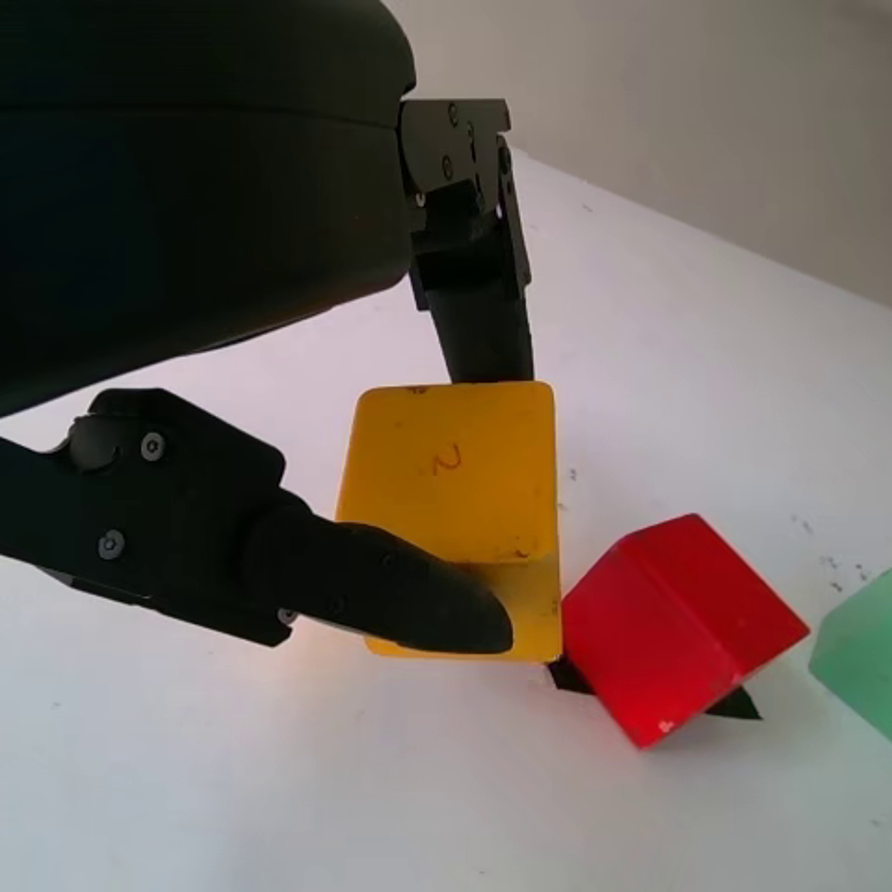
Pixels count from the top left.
In standard image coordinates, is the x value of the red block at x=673, y=621 less than half the image width?
1. yes 2. no
2
To line the green block at x=879, y=645 up vertically with the red block at x=673, y=621 in the picture, must the green block at x=879, y=645 slide to the left?
1. no 2. yes
2
